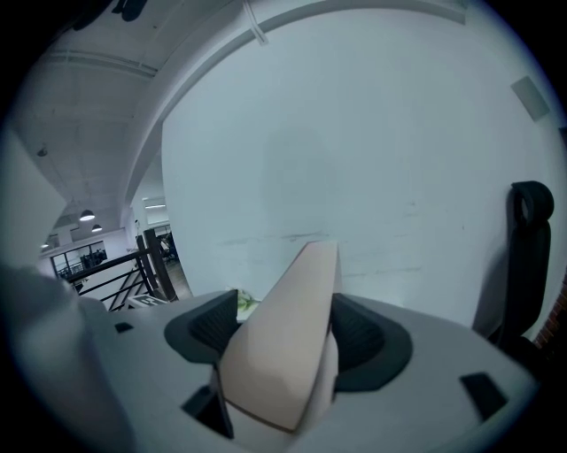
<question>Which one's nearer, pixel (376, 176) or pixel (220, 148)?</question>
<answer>pixel (376, 176)</answer>
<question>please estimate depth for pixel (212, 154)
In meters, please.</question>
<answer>0.544 metres</answer>
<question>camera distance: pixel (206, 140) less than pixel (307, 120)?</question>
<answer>nope</answer>
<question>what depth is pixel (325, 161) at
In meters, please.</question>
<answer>0.373 metres</answer>
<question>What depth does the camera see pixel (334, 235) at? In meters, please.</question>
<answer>0.406 metres</answer>
